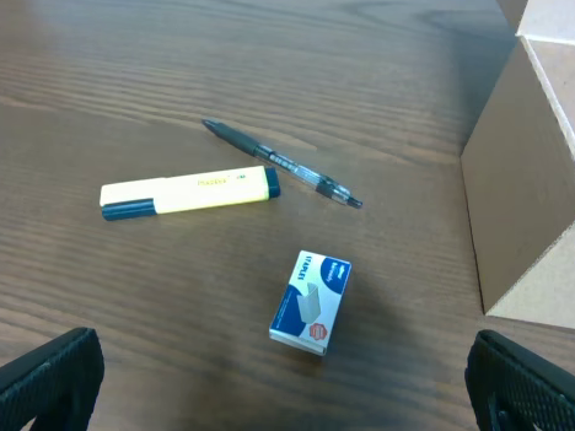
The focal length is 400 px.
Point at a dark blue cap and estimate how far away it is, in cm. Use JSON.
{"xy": [133, 209], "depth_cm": 25.6}
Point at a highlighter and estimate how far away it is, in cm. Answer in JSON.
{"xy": [160, 195], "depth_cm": 25.9}
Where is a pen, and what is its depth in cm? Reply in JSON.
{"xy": [326, 186], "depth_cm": 27.9}
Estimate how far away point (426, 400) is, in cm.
19.8
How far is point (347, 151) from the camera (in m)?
0.310
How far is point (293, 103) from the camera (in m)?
0.345
